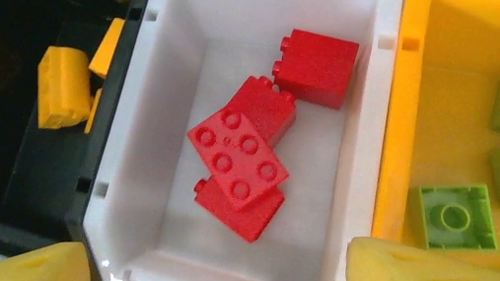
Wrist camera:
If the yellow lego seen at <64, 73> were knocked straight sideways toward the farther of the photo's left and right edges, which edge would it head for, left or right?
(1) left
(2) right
(2)
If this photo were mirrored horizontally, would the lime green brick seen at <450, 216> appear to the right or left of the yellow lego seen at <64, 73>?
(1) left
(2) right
(1)
